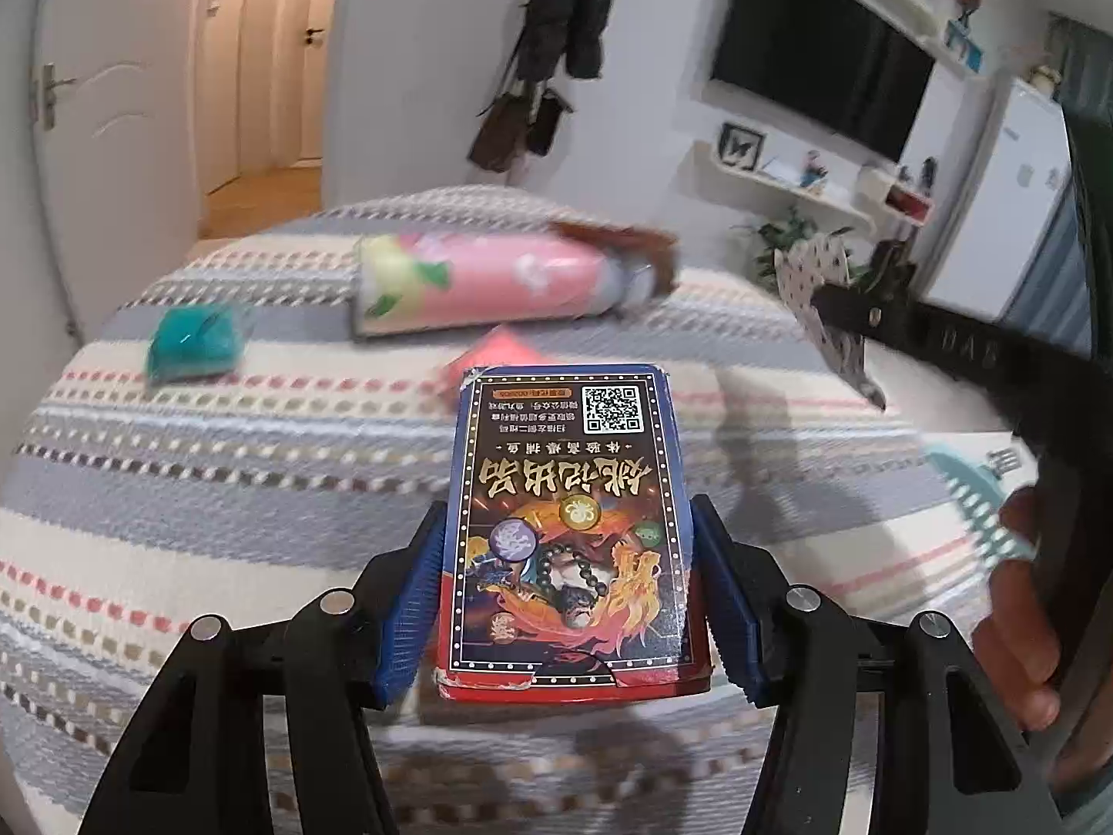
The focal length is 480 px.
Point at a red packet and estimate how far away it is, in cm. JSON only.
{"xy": [566, 581], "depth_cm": 9.5}
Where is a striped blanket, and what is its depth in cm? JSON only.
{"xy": [241, 494], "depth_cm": 15.6}
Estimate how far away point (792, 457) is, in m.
0.246
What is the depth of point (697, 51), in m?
1.361
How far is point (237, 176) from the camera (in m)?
2.296
